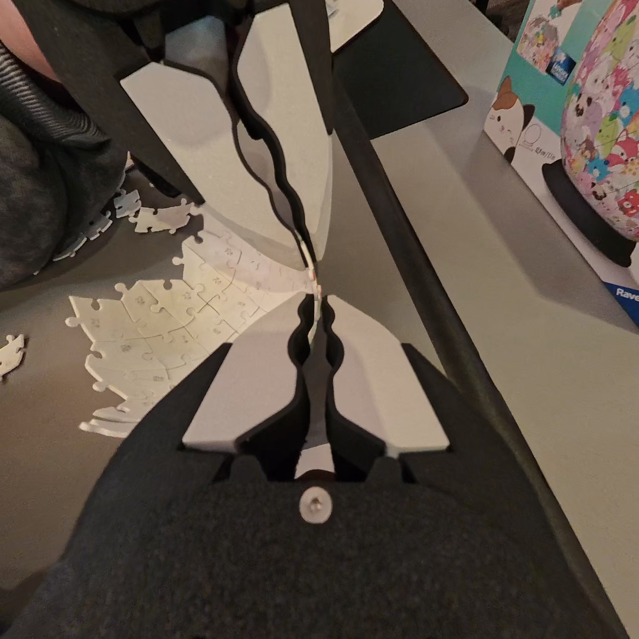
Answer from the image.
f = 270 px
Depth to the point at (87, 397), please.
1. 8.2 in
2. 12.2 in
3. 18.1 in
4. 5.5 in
1
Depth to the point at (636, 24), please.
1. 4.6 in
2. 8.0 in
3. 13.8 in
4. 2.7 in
1
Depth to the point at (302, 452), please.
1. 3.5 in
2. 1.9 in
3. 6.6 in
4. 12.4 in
3
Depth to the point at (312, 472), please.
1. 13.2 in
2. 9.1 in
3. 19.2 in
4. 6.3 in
4
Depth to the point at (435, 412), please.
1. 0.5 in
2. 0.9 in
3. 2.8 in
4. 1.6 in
3
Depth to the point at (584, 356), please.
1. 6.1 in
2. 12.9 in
1
